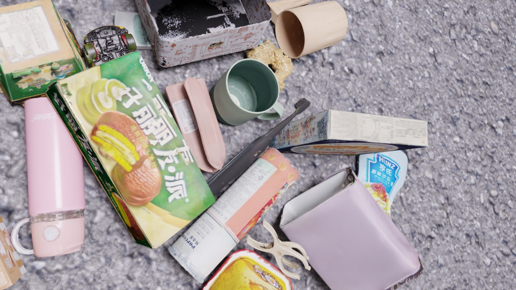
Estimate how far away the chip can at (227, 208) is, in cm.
55.5
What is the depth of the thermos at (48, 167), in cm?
48.0
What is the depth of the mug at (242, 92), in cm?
58.2
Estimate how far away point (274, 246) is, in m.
0.533
